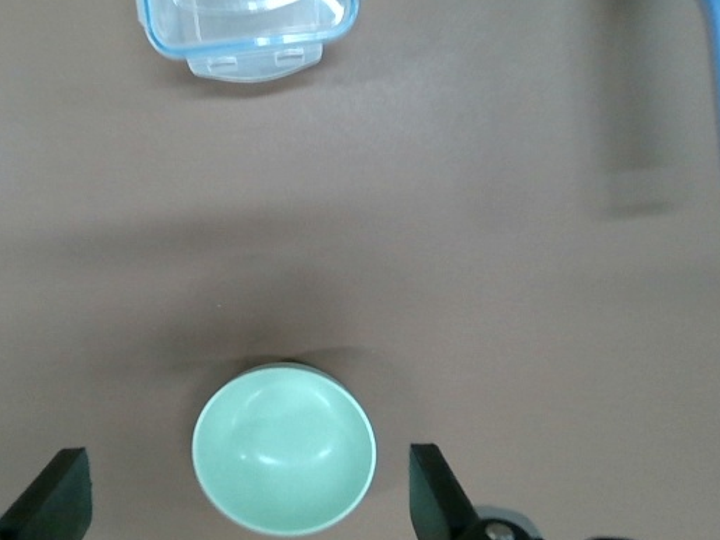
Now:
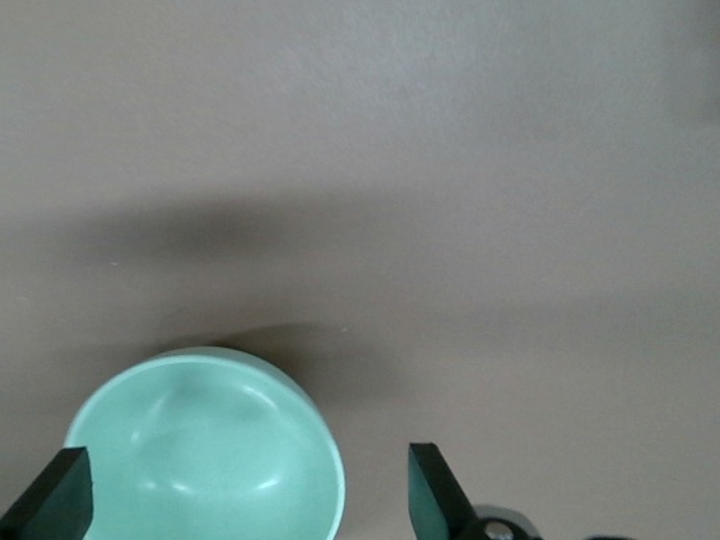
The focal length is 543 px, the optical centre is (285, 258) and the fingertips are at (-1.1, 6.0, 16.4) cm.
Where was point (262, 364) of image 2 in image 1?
[321, 373]
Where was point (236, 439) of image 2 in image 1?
[300, 425]
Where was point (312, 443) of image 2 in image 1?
[353, 426]
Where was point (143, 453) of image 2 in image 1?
[235, 436]
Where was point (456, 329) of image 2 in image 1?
[449, 352]
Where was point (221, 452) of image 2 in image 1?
[289, 434]
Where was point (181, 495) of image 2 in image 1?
[262, 464]
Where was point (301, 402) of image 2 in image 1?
[349, 397]
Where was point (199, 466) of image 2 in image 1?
[274, 443]
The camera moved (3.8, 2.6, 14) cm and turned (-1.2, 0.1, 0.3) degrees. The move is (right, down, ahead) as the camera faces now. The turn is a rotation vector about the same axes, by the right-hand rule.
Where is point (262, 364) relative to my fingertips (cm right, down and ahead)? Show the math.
In image 1: (321, 373)
Lens distortion: small
Corrected for the turn = (321, 373) rotated by (1.2, -0.1, -0.3) degrees = (320, 361)
Disparity in x = 320 - 262 = 58 px
Pixels from centre = 320 - 285 = 35 px
Depth = (focal length * move right - pixels from centre * move ahead) / disparity = (543 * 3.8 - 35 * 14) / 58 = (2063.4 - 490) / 58 = 1573.4 / 58 = 27.1 cm
Right of the camera = (x - centre x) * depth / focal length = (262 - 285) * 27.1 / 543 = -1.1 cm
Down from the camera = (y - centre y) * depth / focal length = (364 - 258) * 27.1 / 543 = 5.3 cm
From the fingertips = (right, down, depth) - fingertips = (-1.1, 5.3, 27.1) - (-1.1, 6.0, 16.4) = (0.0, -0.7, 10.7) cm
Between the fingers? no
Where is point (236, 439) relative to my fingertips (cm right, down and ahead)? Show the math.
In image 1: (300, 425)
Lens distortion: small
Corrected for the turn = (300, 425) rotated by (1.2, -0.1, -0.3) degrees = (300, 413)
Disparity in x = 300 - 236 = 64 px
Pixels from centre = 300 - 285 = 15 px
Depth = (focal length * move right - pixels from centre * move ahead) / disparity = (543 * 3.8 - 15 * 14) / 64 = (2063.4 - 210) / 64 = 1853.4 / 64 = 29.0 cm
Right of the camera = (x - centre x) * depth / focal length = (236 - 285) * 29.0 / 543 = -2.6 cm
Down from the camera = (y - centre y) * depth / focal length = (439 - 258) * 29.0 / 543 = 9.7 cm
From the fingertips = (right, down, depth) - fingertips = (-2.6, 9.7, 29.0) - (-1.1, 6.0, 16.4) = (-1.5, 3.7, 12.6) cm
Between the fingers? no
